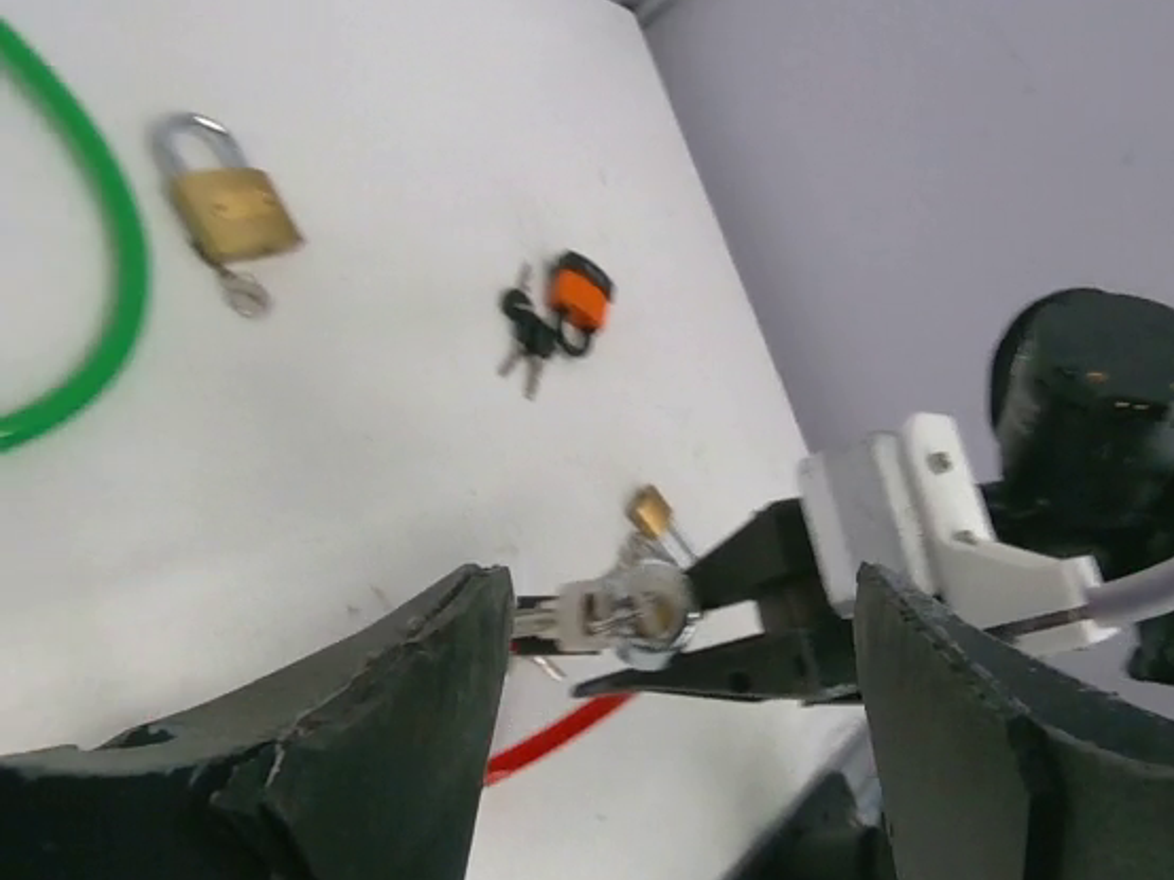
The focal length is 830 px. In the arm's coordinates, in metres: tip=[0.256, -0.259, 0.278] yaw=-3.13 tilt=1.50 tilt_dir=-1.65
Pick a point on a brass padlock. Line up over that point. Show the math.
Brass padlock: at (234, 213)
Where the gripper would land: (135, 791)
Offset right in the picture ≈ -0.052 m (measured in the arm's xy plane; from this camera angle, the point appears right of the landing spot)
Offset up in the picture ≈ 0.246 m
Picture right, in the arm's axes = (cos(yaw), sin(yaw)) = (cos(-3.13), sin(-3.13)) = (-1.000, -0.012)
Picture up, in the arm's axes = (-sin(yaw), cos(yaw)) = (0.012, -1.000)
Move = offset right × picture right + offset up × picture up = -0.052 × (-1.000, -0.012) + 0.246 × (0.012, -1.000) = (0.055, -0.245) m
Target = tip + move = (0.256, -0.259) + (0.055, -0.245) = (0.311, -0.504) m
Length of the move = √(0.055² + (-0.245)²) = 0.251 m
Lined up already (within 0.02 m)? 0.251 ≥ 0.02, so no
